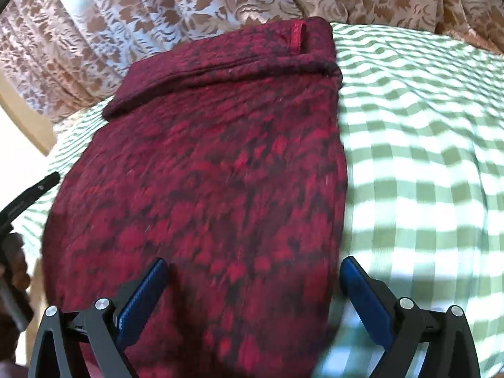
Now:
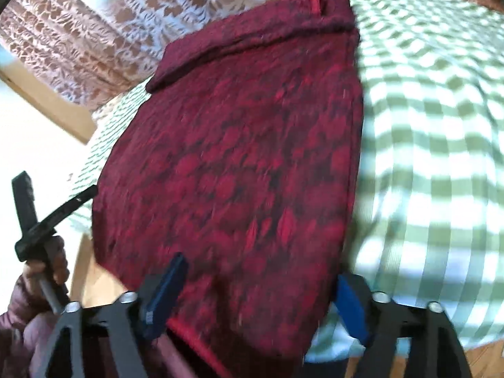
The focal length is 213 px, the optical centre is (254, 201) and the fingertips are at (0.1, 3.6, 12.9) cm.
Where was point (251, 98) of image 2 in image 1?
[213, 148]
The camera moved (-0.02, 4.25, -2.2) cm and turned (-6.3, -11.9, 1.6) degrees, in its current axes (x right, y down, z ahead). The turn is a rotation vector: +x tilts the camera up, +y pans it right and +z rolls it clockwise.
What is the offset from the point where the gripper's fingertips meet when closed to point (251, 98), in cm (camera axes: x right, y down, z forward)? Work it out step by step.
Same point in image 1: (213, 148)
Lens distortion: too large to triangulate
Estimated depth ~ 17.1 cm
Right of the camera ~ -0.3 cm
Down from the camera ~ -9.0 cm
Offset = (right, down, depth) - fingertips = (-0.3, -9.0, 17.1) - (0.1, 3.6, 12.9) = (-0.4, -12.6, 4.2) cm
Between the fingers? no
